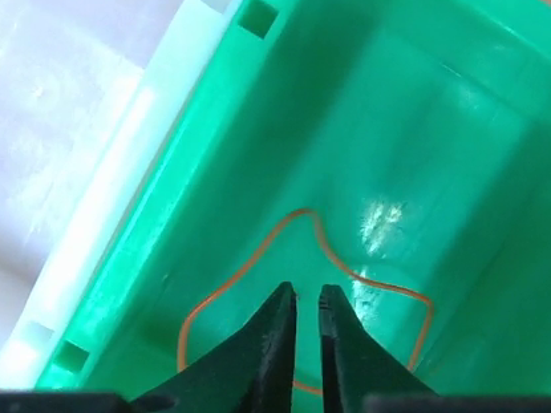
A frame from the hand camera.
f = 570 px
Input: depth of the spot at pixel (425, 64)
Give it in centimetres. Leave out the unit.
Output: 19.2
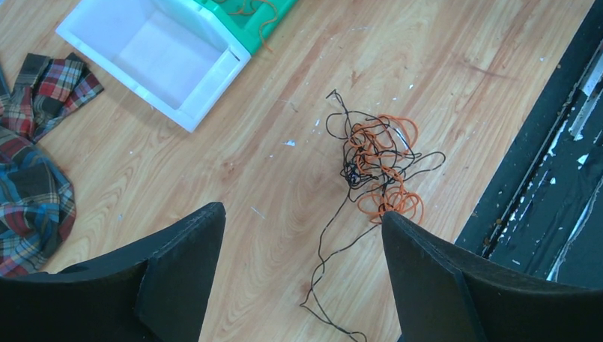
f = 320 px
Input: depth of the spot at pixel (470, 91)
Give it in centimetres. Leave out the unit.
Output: 39.7
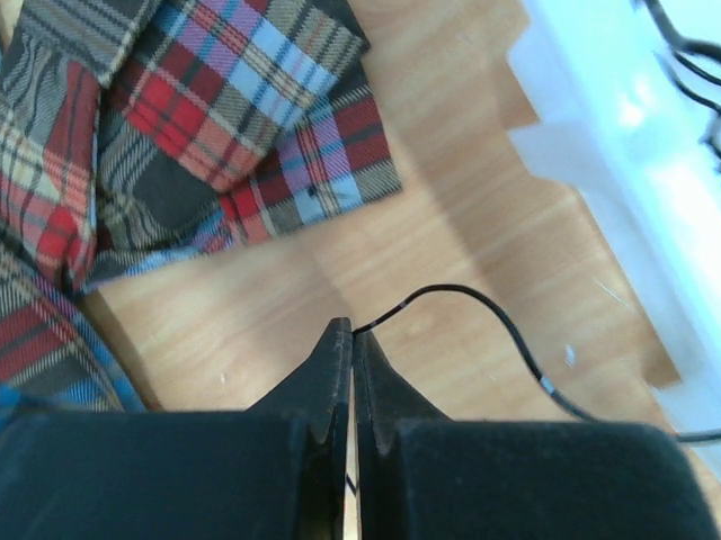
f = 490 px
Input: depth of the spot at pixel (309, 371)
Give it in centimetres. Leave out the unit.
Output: 10.2
